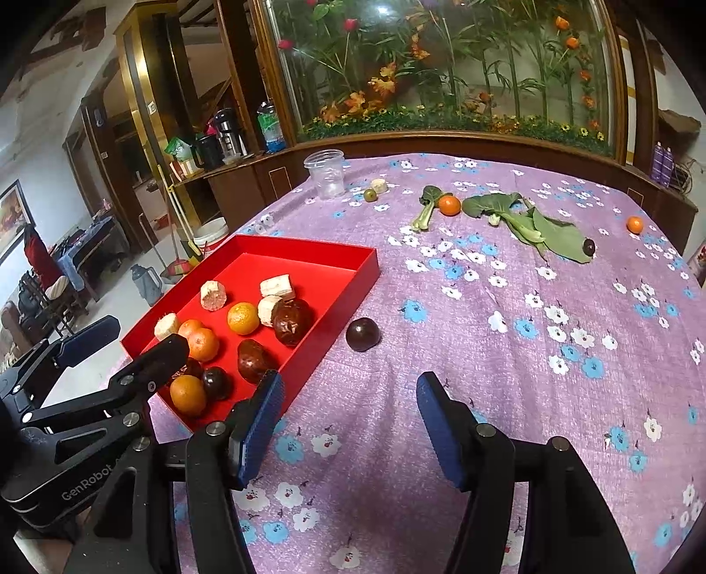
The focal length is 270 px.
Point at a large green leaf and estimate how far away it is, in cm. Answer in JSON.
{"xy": [565, 239], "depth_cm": 27.9}
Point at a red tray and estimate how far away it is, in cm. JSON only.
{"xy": [332, 276], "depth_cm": 30.5}
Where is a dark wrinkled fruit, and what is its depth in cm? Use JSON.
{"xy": [361, 334], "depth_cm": 21.5}
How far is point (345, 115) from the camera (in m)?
1.150
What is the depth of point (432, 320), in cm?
23.1
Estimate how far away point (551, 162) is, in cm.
87.2
